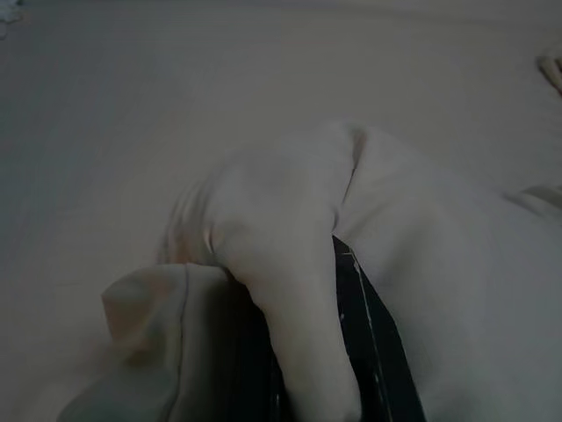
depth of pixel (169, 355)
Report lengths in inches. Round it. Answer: 3 inches.
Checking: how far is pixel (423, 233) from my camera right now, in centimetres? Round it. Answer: 11 centimetres.
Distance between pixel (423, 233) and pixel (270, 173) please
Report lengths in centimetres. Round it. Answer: 5 centimetres.
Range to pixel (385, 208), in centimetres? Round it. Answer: 12 centimetres.
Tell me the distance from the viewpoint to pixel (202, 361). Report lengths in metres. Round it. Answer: 0.08 metres.
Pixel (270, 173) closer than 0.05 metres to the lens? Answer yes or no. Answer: No.
